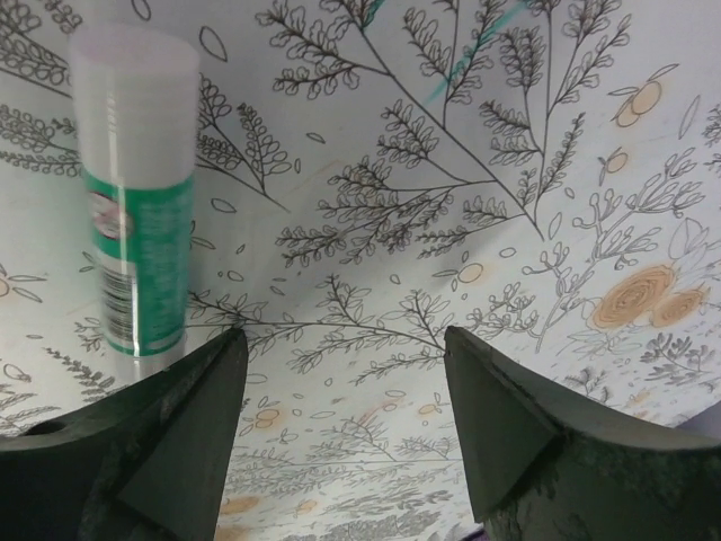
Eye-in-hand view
The glue stick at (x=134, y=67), left or right of the fingertips, and how much?
1: left by 1.4 in 2: right by 1.4 in

1

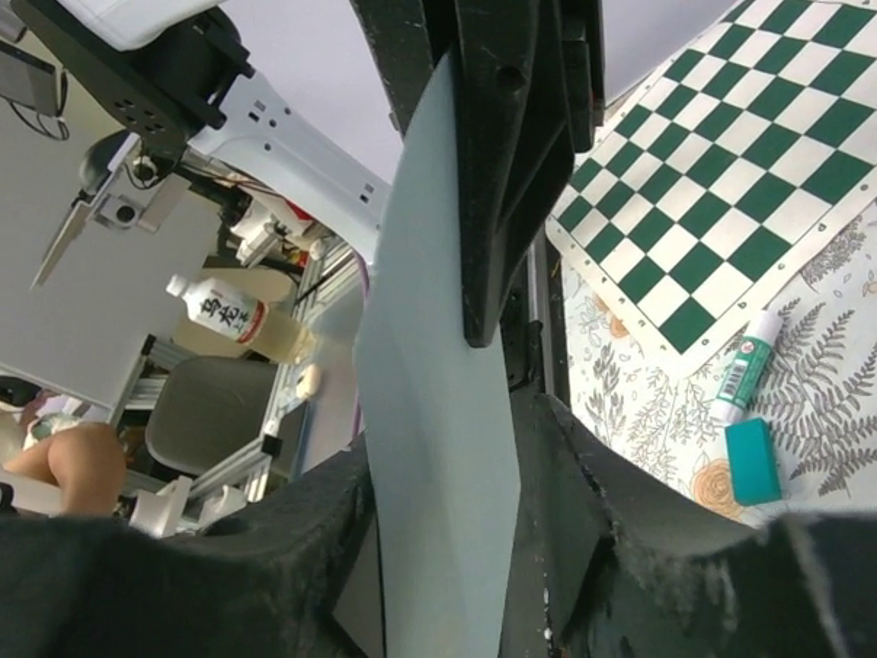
The small teal block, left or right of the fingertips, and how much?
1: right by 6.6 in 2: left by 6.6 in

1

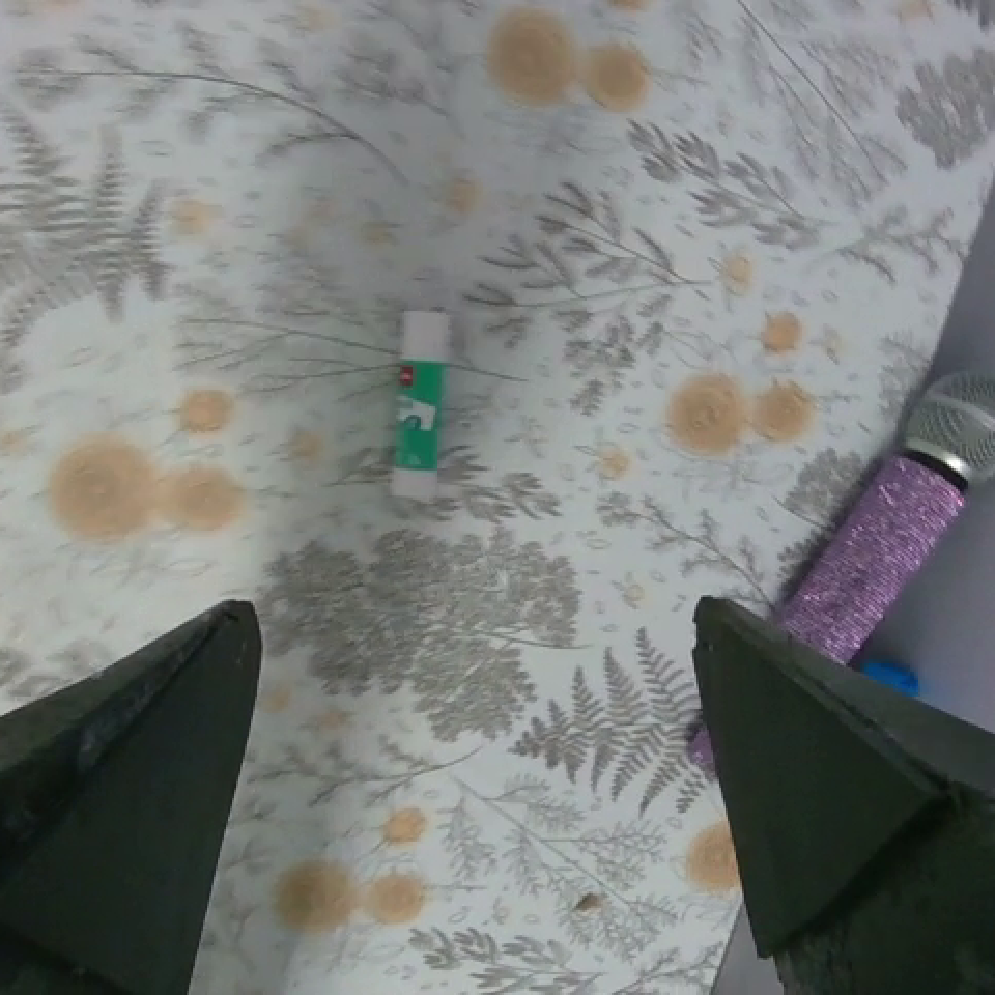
The green-and-white glue stick, left or right of the fingertips, and how much?
1: right by 0.9 in 2: left by 0.9 in

2

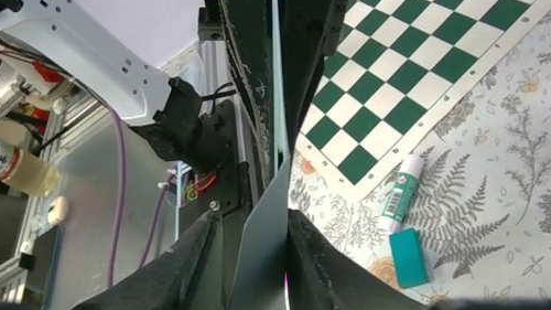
The small teal block at (x=404, y=241), left or right of the fingertips, and how much?
1: right by 5.4 in 2: left by 5.4 in

1

